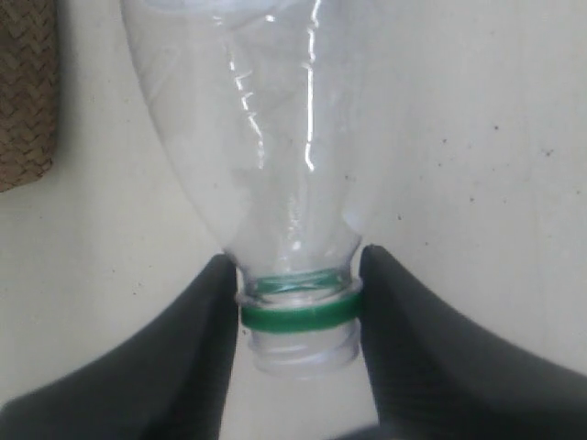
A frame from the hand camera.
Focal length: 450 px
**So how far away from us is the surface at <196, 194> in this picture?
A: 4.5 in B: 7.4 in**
B

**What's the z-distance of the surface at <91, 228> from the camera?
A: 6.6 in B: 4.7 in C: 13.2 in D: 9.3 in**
D

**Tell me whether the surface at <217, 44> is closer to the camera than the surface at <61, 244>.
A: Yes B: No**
A

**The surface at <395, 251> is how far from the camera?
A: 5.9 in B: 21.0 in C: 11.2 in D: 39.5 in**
A

